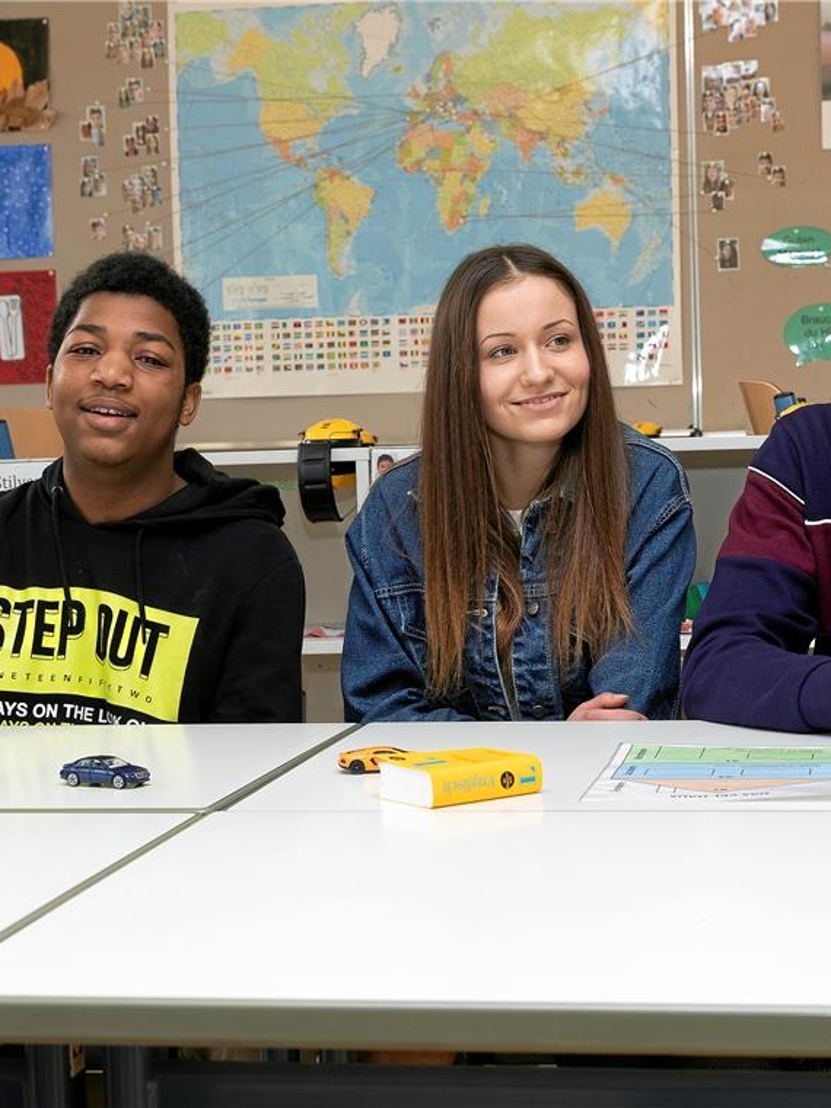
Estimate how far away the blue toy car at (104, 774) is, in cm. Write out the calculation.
Endpoints: (59, 771), (151, 776)
Physical size ≈ 7.9 cm
Size in the image = √((151 - 59)² + (776 - 771)²) = 92 px
Focal length ≈ 1570 px
Depth = focal length · physical size / size in the image = 1570 · 7.9 / 92 = 134.8 cm
